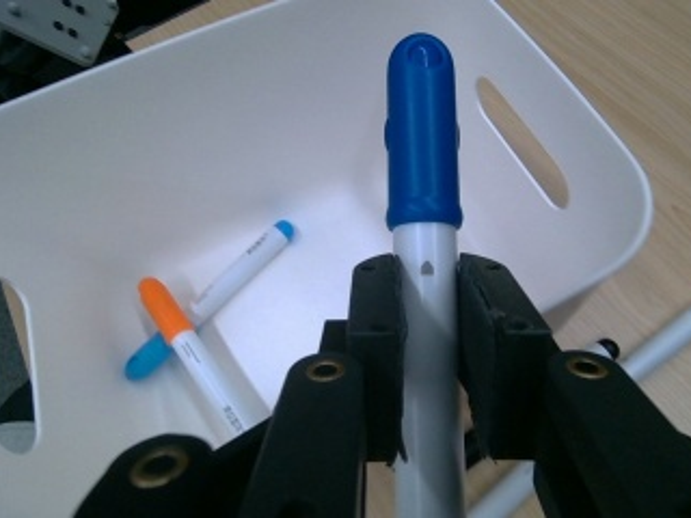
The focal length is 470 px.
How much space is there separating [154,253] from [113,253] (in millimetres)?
24

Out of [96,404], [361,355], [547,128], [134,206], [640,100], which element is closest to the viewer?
[361,355]

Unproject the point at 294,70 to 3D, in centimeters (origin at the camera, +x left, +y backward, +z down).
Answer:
(2.7, -25.3, -10.1)

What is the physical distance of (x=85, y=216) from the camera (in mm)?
272

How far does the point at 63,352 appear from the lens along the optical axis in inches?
9.88

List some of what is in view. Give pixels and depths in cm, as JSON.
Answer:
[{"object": "ribbed blue cap", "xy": [422, 162], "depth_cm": 10.7}, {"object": "orange cap", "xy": [165, 307], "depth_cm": 28.7}]

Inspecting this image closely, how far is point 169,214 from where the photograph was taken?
30.0cm

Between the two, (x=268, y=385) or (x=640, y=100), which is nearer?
(x=268, y=385)

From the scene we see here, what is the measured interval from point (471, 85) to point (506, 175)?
0.051 m

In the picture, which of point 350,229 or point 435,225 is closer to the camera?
point 435,225

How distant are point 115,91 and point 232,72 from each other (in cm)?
5.5

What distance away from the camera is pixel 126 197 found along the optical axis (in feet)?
0.906

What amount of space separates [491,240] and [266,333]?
0.153 m

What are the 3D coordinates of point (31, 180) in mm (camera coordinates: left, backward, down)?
(153, -242, -39)

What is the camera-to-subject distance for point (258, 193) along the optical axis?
1.036ft

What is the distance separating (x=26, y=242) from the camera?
255 mm

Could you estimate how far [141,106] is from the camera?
23.8cm

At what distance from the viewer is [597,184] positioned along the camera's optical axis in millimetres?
176
